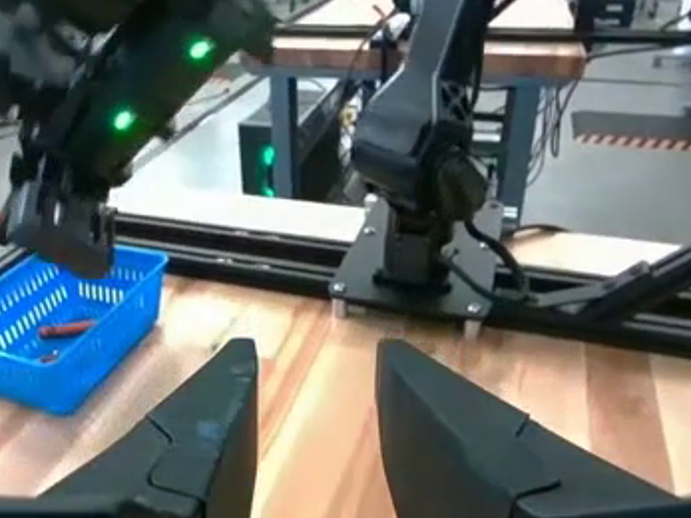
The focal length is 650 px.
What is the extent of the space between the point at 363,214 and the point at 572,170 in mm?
2468

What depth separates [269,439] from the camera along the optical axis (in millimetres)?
415

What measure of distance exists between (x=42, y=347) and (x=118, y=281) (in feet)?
0.27

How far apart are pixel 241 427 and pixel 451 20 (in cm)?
43.5

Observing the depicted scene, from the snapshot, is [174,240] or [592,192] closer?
[174,240]

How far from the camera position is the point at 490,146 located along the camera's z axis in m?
1.62

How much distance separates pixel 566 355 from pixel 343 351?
0.540 ft

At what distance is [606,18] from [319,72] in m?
0.72

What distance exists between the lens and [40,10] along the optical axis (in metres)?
0.28

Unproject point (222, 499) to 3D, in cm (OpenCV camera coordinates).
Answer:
(-1.3, 2.5, 6.5)

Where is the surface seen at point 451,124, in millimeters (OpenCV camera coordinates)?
(73, -95, 470)

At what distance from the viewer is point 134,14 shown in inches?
11.96

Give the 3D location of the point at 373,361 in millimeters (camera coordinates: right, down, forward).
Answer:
(19, 77, 490)

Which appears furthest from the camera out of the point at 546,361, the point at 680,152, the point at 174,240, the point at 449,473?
the point at 680,152

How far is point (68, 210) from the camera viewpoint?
312 mm

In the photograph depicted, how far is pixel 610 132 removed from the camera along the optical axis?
3.25 metres

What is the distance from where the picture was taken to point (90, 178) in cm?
34.3

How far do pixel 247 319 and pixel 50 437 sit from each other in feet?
0.60

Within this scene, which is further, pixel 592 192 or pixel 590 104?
pixel 590 104

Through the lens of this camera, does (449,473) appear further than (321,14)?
No

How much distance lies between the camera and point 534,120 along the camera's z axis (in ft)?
5.02

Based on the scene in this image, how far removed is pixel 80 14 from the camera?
11.24 inches

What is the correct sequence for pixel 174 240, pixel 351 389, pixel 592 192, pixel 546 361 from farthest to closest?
pixel 592 192, pixel 174 240, pixel 546 361, pixel 351 389
